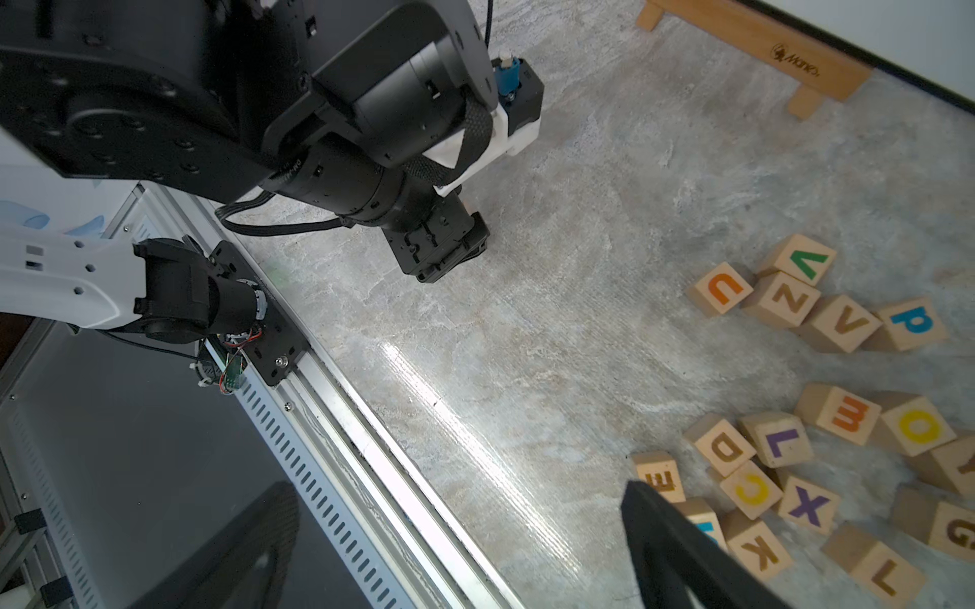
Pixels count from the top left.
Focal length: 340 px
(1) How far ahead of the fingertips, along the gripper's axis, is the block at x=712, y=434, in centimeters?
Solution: About 13.3 cm
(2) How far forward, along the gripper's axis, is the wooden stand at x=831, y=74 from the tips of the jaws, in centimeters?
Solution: About 23.0 cm
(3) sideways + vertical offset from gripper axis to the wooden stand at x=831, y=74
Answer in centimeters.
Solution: Right: 26.2 cm; up: 11.6 cm
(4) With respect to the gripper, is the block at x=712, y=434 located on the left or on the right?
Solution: Right
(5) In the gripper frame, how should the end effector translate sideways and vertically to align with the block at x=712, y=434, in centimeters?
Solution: Right: 18.9 cm; down: 11.4 cm
